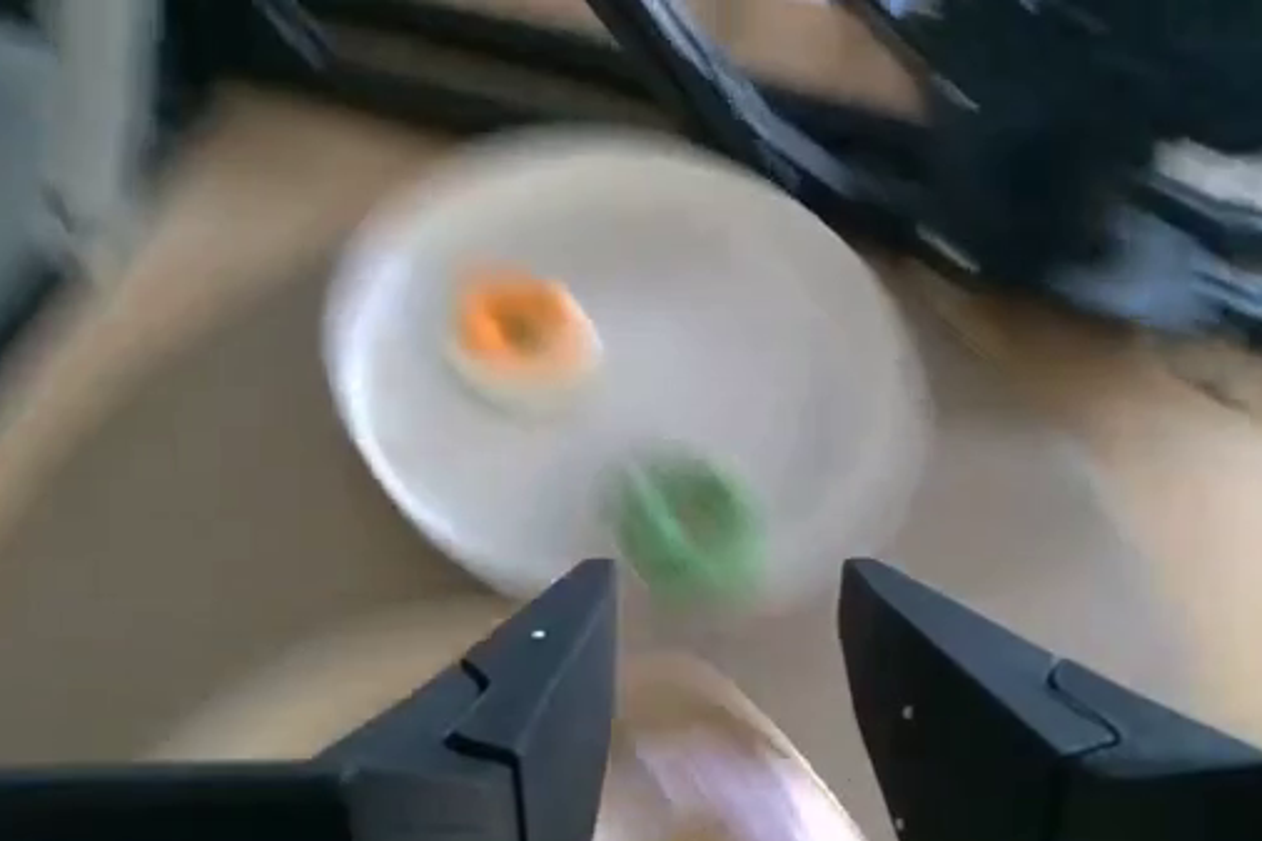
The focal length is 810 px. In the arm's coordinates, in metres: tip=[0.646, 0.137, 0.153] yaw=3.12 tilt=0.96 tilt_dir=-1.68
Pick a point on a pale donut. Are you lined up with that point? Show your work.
Pale donut: pixel (689, 799)
Going straight down, the gripper lands at: (659, 770)
Offset right in the picture ≈ 0.007 m
Offset up in the picture ≈ -0.007 m
Picture right, in the arm's axes = (cos(yaw), sin(yaw)) = (cos(3.12), sin(3.12)) = (-1.000, 0.022)
Picture up, in the arm's axes = (-sin(yaw), cos(yaw)) = (-0.022, -1.000)
Move = offset right × picture right + offset up × picture up = 0.007 × (-1.000, 0.022) + (-0.007) × (-0.022, -1.000) = (-0.007, 0.007) m
New position = tip + move = (0.646, 0.137) + (-0.007, 0.007) = (0.639, 0.144) m
Length of the move = √((-0.007)² + 0.007²) = 0.010 m
Lined up (within 0.02 m)? 0.010 < 0.02, so yes
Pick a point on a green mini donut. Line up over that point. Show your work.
Green mini donut: pixel (689, 515)
Going straight down, the gripper lands at: (659, 770)
Offset right in the picture ≈ 0.011 m
Offset up in the picture ≈ 0.079 m
Picture right, in the arm's axes = (cos(yaw), sin(yaw)) = (cos(3.12), sin(3.12)) = (-1.000, 0.022)
Picture up, in the arm's axes = (-sin(yaw), cos(yaw)) = (-0.022, -1.000)
Move = offset right × picture right + offset up × picture up = 0.011 × (-1.000, 0.022) + 0.079 × (-0.022, -1.000) = (-0.013, -0.079) m
New position = tip + move = (0.646, 0.137) + (-0.013, -0.079) = (0.633, 0.058) m
Length of the move = √((-0.013)² + (-0.079)²) = 0.080 m
Lined up before moving (within 0.02 m)? 0.080 ≥ 0.02, so no
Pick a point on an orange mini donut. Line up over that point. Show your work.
Orange mini donut: pixel (522, 330)
Going straight down, the gripper lands at: (659, 770)
Offset right in the picture ≈ -0.046 m
Offset up in the picture ≈ 0.147 m
Picture right, in the arm's axes = (cos(yaw), sin(yaw)) = (cos(3.12), sin(3.12)) = (-1.000, 0.022)
Picture up, in the arm's axes = (-sin(yaw), cos(yaw)) = (-0.022, -1.000)
Move = offset right × picture right + offset up × picture up = -0.046 × (-1.000, 0.022) + 0.147 × (-0.022, -1.000) = (0.043, -0.148) m
New position = tip + move = (0.646, 0.137) + (0.043, -0.148) = (0.689, -0.011) m
Length of the move = √(0.043² + (-0.148)²) = 0.154 m
Lined up before moving (within 0.02 m)? 0.154 ≥ 0.02, so no
